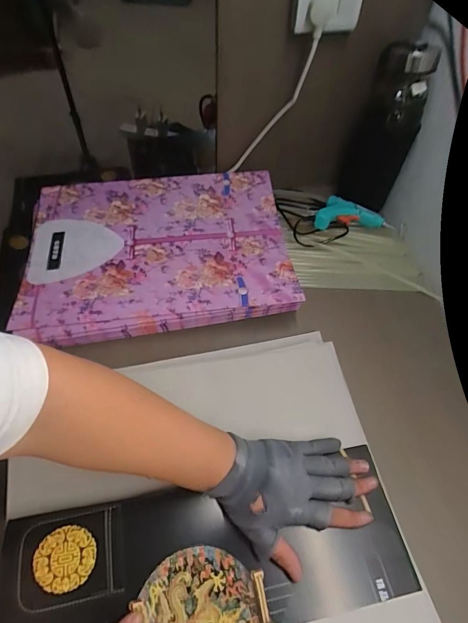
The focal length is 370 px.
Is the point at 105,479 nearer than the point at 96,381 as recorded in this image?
No

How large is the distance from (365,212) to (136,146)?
120.1 centimetres

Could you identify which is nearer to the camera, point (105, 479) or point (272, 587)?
point (272, 587)

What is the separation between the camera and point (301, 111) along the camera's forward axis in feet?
1.90

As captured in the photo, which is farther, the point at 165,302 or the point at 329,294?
the point at 329,294

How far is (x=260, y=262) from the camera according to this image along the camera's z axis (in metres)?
0.56

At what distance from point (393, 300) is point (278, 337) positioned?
0.709 feet

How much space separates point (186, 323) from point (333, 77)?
41.9 cm

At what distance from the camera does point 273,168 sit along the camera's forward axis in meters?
0.67

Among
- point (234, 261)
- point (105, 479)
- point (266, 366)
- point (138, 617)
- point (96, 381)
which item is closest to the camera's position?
point (96, 381)

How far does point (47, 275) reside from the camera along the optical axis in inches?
21.71

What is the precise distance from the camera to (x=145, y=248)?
576 millimetres

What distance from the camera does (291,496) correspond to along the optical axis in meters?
0.38

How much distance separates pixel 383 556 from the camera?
381 millimetres

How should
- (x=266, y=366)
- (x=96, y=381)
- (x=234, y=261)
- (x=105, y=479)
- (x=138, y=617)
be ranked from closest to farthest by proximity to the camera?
(x=96, y=381), (x=138, y=617), (x=105, y=479), (x=266, y=366), (x=234, y=261)

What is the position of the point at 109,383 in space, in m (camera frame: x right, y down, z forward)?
(-0.101, 0.058, 0.303)

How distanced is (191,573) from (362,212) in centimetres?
56.2

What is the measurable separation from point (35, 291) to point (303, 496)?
0.44m

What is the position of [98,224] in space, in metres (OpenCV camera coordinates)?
(-0.219, -0.140, 0.604)

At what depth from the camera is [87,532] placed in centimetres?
36.4

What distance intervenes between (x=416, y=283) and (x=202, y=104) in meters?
1.30

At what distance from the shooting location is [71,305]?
508mm

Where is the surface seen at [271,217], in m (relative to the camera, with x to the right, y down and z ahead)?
(0.062, -0.153, 0.608)
